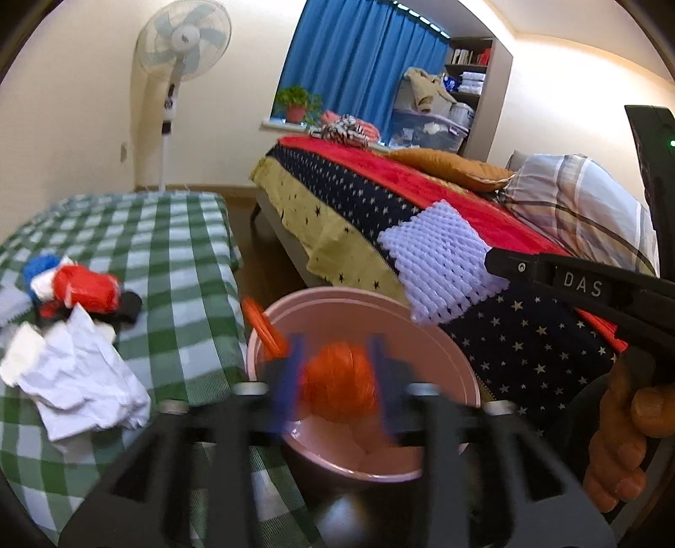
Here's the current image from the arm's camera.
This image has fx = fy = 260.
So how far away from us is the round pink plastic bin @ (443, 337) in this picture? 0.313m
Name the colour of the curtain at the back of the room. Blue
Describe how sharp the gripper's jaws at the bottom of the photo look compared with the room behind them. The gripper's jaws are blurry, while the room behind them is in clearer focus.
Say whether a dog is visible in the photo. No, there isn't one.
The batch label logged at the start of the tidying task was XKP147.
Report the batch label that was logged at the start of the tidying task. The batch label logged at the start was XKP147.
